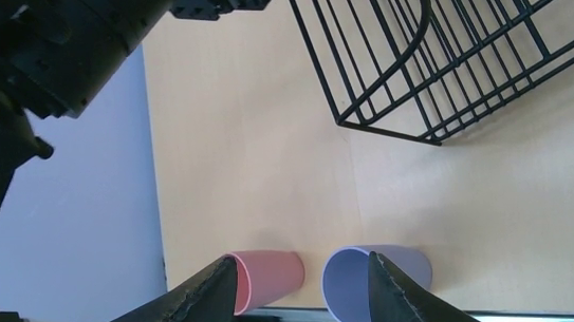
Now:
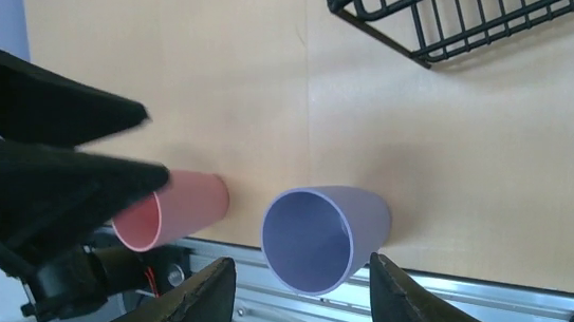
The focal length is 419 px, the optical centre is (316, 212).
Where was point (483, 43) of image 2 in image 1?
[473, 121]
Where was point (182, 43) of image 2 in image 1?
[260, 155]
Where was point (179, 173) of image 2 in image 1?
[263, 252]
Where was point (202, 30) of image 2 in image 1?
[273, 143]
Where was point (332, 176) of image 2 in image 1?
[381, 241]
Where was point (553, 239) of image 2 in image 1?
[568, 268]
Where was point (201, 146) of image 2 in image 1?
[279, 230]
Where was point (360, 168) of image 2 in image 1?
[402, 231]
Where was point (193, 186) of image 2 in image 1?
[274, 261]
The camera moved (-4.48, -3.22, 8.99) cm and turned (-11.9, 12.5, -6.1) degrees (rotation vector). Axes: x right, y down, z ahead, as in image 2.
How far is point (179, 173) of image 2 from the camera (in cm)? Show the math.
Same point in image 1: (263, 252)
Lens distortion: small
With the camera's turn undone = (263, 252) rotated by (11.9, -12.5, 6.1) degrees = (166, 153)
Shift in y = 153 - 173 = -20 px
Pixels from centre = 153 - 212 = -59 px
Depth = (focal length * move down - pixels from centre * move ahead) / shift = (419 * (-3.22) - (-59) * 8.99) / (-20) = (-1349.18 - (-530.41)) / (-20) = -818.77 / (-20) = 40.9 cm
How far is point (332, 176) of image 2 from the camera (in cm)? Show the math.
Same point in image 1: (381, 241)
Lens distortion: small
With the camera's turn undone = (381, 241) rotated by (11.9, -12.5, 6.1) degrees = (290, 155)
Shift in x = 290 - 332 = -42 px
Pixels from centre = 290 - 316 = -26 px
Depth = (focal length * move right - pixels from centre * move ahead) / shift = (419 * (-4.48) - (-26) * 8.99) / (-42) = (-1877.12 - (-233.74)) / (-42) = -1643.38 / (-42) = 39.1 cm
